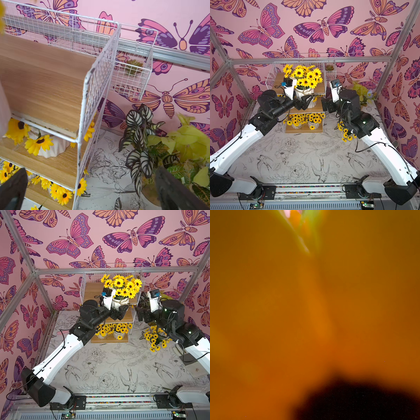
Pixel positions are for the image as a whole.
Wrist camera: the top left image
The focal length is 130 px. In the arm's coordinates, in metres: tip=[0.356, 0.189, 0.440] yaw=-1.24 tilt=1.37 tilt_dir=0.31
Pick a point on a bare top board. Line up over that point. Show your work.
Bare top board: at (39, 77)
Going straight down, the gripper lands at: (90, 184)
Offset right in the image ≈ -0.081 m
Offset up in the image ≈ 0.134 m
Image right, in the arm's axes = (cos(yaw), sin(yaw)) = (cos(-1.24), sin(-1.24)) = (0.325, -0.946)
Image up, in the arm's axes = (-sin(yaw), cos(yaw)) = (0.946, 0.325)
Move = offset right × image right + offset up × image up = -0.081 × (0.325, -0.946) + 0.134 × (0.946, 0.325) = (0.100, 0.120) m
Goal = tip + move = (0.356, 0.189) + (0.100, 0.120) = (0.456, 0.309) m
Length of the move = √(0.100² + 0.120²) = 0.156 m
Lined up already (within 0.02 m)? 0.156 ≥ 0.02, so no
